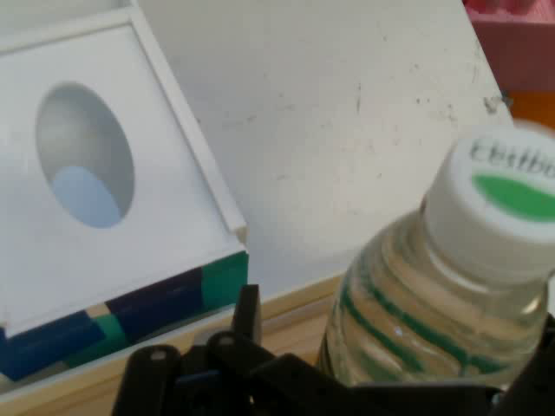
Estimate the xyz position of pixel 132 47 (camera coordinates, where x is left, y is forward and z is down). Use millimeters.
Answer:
(76, 276, -84)

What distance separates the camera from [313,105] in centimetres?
36.6

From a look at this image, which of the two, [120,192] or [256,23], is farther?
[256,23]

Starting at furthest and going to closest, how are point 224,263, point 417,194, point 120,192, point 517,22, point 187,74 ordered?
point 517,22 → point 187,74 → point 417,194 → point 120,192 → point 224,263

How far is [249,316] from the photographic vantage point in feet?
0.49

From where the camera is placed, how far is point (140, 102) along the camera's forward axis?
0.26 meters

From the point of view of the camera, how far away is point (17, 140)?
0.24 m

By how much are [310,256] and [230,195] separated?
9.3 centimetres

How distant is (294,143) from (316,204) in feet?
0.16

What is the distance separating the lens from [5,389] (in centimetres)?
24.6

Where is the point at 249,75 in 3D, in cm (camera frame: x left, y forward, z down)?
(2.0, 37.6, -9.4)

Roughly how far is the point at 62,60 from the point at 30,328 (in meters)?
0.14

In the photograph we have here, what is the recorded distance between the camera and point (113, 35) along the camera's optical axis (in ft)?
0.91

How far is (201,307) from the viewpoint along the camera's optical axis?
26.3 cm

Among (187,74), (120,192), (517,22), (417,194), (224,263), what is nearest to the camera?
(224,263)

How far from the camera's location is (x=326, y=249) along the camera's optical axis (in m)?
0.31

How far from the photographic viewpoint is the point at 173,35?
391mm

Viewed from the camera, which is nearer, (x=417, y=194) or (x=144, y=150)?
(x=144, y=150)

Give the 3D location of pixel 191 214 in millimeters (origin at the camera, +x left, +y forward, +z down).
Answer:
(38, 230, 3)

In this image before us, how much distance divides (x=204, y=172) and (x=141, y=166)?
3.0 centimetres

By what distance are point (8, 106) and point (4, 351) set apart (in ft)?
0.38

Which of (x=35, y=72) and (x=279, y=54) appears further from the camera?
(x=279, y=54)

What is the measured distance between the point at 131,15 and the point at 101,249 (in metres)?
0.14
